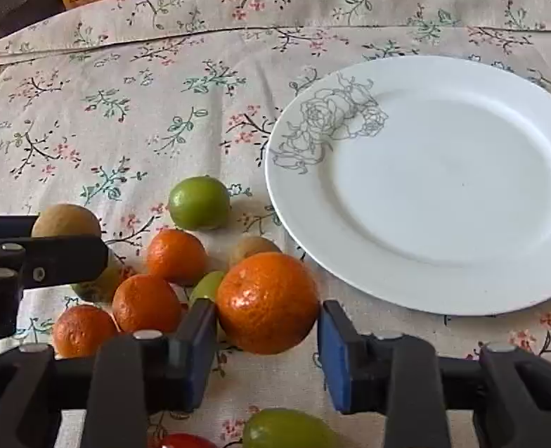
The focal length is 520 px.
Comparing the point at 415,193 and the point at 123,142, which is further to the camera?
the point at 123,142

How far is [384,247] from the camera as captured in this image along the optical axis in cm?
25.5

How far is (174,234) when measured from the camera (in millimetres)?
253

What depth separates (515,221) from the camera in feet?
0.853

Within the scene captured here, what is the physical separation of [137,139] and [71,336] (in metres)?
0.162

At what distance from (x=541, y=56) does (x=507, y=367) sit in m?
0.360

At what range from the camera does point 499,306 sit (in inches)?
8.67

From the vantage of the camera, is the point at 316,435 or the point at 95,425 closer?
the point at 95,425

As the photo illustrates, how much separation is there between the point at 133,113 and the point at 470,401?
324mm

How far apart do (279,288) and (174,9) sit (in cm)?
35.1

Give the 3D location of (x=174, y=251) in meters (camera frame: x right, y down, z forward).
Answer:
(-0.048, 0.013, 0.248)

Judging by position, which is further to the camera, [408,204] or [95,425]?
[408,204]

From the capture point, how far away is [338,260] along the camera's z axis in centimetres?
24.5

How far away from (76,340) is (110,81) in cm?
24.4

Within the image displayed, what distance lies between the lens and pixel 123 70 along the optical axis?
403 millimetres

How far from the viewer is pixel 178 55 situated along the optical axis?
0.409 metres

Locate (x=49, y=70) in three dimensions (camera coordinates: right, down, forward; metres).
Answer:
(-0.199, -0.133, 0.417)

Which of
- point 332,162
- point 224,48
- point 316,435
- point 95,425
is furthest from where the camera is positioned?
point 224,48

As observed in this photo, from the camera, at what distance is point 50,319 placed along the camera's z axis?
0.852 feet

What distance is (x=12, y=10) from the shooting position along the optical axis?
22.20 inches

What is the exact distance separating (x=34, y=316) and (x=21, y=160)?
141 mm

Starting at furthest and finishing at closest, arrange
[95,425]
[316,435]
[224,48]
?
[224,48], [316,435], [95,425]

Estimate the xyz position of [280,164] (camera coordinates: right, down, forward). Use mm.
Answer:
(3, -32, 288)
